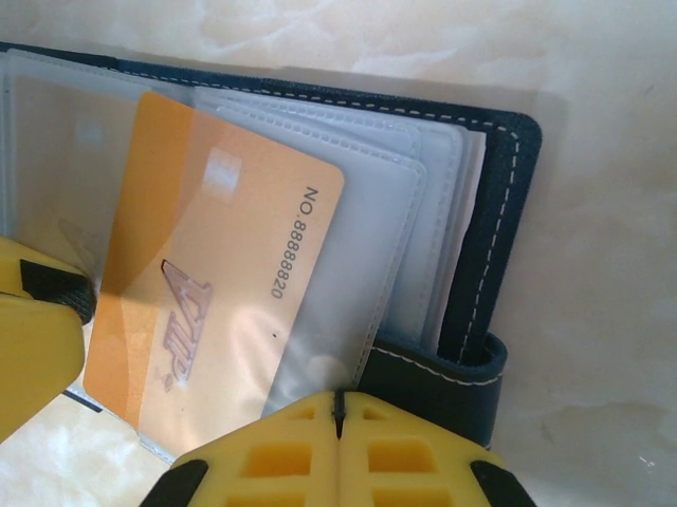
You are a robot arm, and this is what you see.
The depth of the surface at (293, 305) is 3.5 in.
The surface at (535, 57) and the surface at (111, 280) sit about 4.3 in from each other.
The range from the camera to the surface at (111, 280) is 4.2 in.
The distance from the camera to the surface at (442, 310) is 3.2 in.
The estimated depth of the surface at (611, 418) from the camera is 3.2 in.
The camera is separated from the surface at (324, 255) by 3.3 in.
